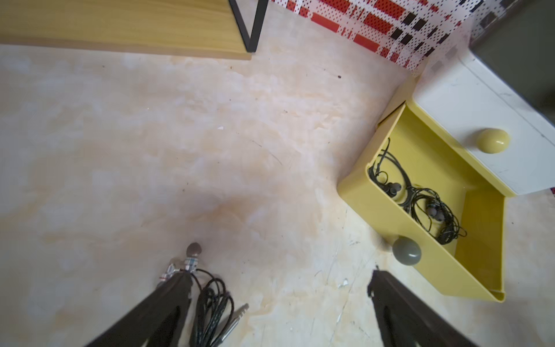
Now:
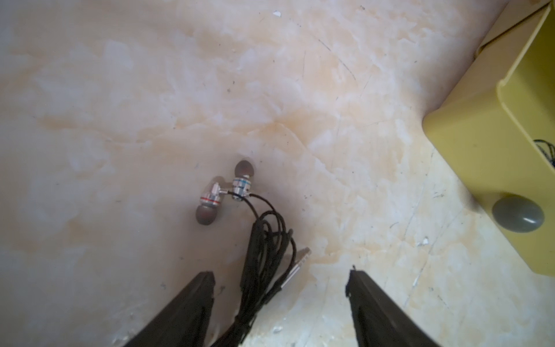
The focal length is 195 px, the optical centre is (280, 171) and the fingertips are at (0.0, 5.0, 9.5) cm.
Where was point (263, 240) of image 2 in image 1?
[207, 303]
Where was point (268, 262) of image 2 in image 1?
[213, 318]
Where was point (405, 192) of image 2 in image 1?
[326, 244]
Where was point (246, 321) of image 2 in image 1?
out of view
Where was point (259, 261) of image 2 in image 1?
[204, 320]
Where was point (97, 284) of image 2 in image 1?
out of view
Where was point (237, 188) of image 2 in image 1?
[187, 265]
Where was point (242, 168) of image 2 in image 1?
[192, 249]
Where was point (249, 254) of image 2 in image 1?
[196, 317]
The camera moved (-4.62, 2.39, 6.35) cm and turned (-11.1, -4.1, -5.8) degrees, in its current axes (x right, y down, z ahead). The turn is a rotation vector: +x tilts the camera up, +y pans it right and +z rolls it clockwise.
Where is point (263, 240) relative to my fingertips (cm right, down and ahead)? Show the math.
Match in image 1: (207, 303)
Lens distortion: small
With the camera's turn undone = (207, 303) rotated by (11.1, 4.1, 5.8) degrees = (219, 245)
Parallax in x = 219 - 263 = -44 px
Pixels from centre = 219 - 280 = -61 px
Depth = (focal length × move right - pixels from centre × move ahead) / parallax = (195 × (-4.62) - (-61) × 6.35) / (-44) = (-900.9 - (-387.35)) / (-44) = -513.55 / (-44) = 11.7 cm
Right of the camera ≈ -1.0 cm
Down from the camera ≈ 3.9 cm
Offset = (right, down, depth) - fingertips = (-1.0, 3.9, 11.7) - (0.0, 5.0, 9.5) = (-1.0, -1.1, 2.2) cm
If I closed now, would that point be between the fingertips? no
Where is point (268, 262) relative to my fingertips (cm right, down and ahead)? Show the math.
Match in image 1: (213, 318)
Lens distortion: small
With the camera's turn undone = (213, 318) rotated by (11.1, 4.1, 5.8) degrees = (224, 258)
Parallax in x = 224 - 268 = -44 px
Pixels from centre = 224 - 280 = -56 px
Depth = (focal length × move right - pixels from centre × move ahead) / parallax = (195 × (-4.62) - (-56) × 6.35) / (-44) = (-900.9 - (-355.6)) / (-44) = -545.3 / (-44) = 12.4 cm
Right of the camera ≈ -0.8 cm
Down from the camera ≈ 5.4 cm
Offset = (right, down, depth) - fingertips = (-0.8, 5.4, 12.4) - (0.0, 5.0, 9.5) = (-0.8, 0.4, 2.9) cm
If I closed now, would that point be between the fingertips? no
